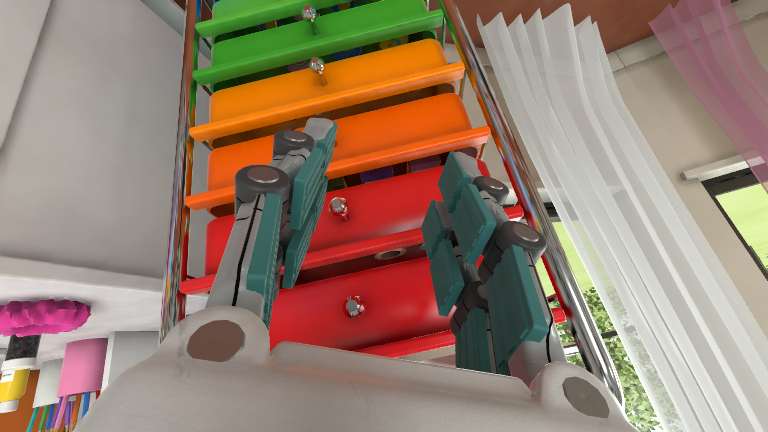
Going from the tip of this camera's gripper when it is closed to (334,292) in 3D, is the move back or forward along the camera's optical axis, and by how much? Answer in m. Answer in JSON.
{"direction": "forward", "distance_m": 0.111}

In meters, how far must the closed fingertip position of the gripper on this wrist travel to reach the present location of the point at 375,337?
0.137

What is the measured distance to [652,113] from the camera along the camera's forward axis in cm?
112.9

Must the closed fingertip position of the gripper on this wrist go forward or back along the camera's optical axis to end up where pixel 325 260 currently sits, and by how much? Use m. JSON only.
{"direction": "forward", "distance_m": 0.109}

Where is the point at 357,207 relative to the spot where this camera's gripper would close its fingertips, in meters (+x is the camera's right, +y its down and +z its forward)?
(-0.023, 0.000, 0.137)

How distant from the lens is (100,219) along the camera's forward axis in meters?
0.421

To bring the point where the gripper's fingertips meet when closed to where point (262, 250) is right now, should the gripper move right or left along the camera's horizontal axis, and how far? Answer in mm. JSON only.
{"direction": "left", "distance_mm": 25}

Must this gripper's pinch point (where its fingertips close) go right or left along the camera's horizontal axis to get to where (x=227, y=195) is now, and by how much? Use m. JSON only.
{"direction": "left", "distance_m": 0.141}

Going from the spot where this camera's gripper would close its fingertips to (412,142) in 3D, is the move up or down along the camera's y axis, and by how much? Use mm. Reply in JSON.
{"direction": "up", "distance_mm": 62}

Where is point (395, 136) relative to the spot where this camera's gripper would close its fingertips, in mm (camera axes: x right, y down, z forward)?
(12, -68, 161)

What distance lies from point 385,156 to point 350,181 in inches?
6.40

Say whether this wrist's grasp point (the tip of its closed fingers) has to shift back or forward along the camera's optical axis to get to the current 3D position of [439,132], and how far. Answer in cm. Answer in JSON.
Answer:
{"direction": "forward", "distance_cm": 15.7}

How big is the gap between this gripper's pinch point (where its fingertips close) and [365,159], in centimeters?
14.6

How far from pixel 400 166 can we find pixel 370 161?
0.149 m

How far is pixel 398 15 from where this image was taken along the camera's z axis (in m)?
0.373

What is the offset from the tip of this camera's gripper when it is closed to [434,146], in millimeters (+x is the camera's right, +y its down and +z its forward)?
(45, -54, 137)

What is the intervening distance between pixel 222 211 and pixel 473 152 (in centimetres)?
26.6

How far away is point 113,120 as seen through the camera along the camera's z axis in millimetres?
481

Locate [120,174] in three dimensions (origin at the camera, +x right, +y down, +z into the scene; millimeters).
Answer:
(-379, -60, 465)

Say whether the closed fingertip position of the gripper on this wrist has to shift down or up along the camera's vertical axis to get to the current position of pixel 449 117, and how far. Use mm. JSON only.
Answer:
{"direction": "up", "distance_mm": 87}
